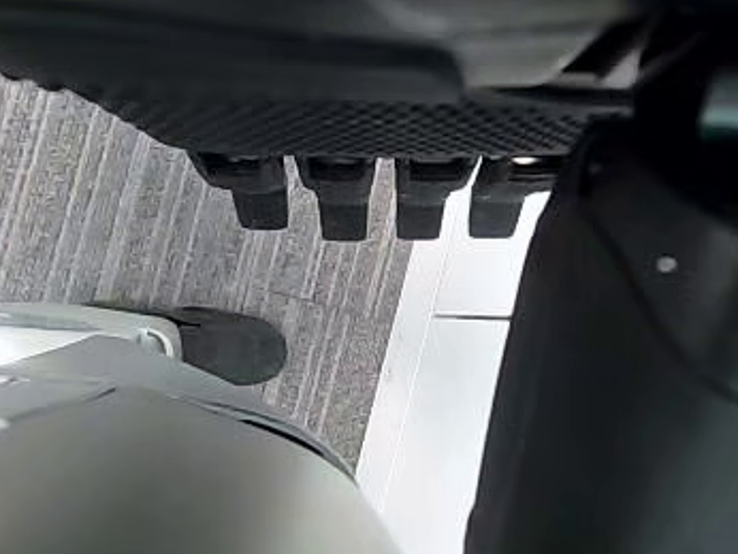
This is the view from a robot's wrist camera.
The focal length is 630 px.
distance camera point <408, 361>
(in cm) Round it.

61cm

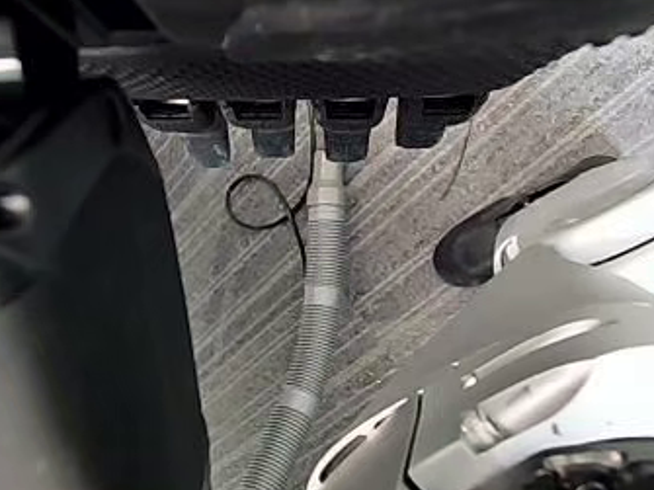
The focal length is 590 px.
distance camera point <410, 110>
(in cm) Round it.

12cm

